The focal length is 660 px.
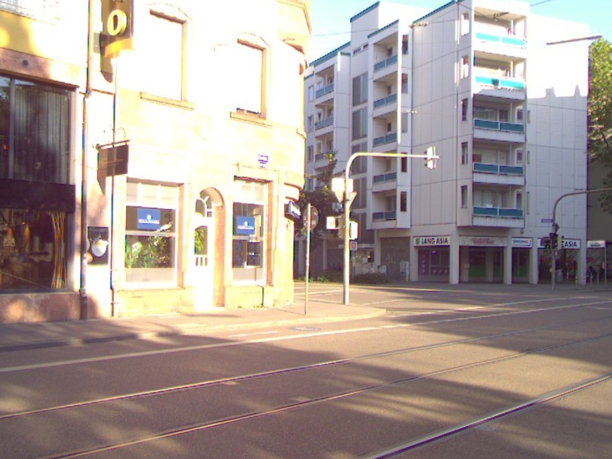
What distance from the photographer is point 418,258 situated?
50.0m

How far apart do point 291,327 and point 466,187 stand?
33.4m

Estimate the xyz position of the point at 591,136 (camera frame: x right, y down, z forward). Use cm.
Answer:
(2253, -715, 5680)

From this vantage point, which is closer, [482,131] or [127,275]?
[127,275]

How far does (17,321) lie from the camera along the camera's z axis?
39.7 ft

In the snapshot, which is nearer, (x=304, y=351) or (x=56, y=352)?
(x=56, y=352)

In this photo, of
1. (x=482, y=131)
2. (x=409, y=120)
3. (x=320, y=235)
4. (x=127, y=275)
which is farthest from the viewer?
(x=320, y=235)

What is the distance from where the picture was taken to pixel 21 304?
12835 mm

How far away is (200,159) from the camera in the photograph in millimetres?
16915

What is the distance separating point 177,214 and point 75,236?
3205 millimetres

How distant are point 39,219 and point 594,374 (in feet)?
38.8

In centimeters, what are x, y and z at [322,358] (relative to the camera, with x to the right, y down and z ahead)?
(21, 175, 936)

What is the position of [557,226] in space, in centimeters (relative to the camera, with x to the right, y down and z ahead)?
(1779, -19, 5055)

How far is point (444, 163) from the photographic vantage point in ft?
152

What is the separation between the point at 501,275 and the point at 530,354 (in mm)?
38738

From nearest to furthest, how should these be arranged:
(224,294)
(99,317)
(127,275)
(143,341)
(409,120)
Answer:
(143,341) → (99,317) → (127,275) → (224,294) → (409,120)

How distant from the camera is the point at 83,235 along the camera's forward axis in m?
14.0

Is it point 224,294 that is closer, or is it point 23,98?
point 23,98

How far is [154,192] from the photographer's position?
16102 mm

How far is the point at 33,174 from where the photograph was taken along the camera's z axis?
44.2 ft

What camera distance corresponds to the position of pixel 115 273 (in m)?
14.8

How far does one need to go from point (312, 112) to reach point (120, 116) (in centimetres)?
4631

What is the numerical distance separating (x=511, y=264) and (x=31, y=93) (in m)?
46.5
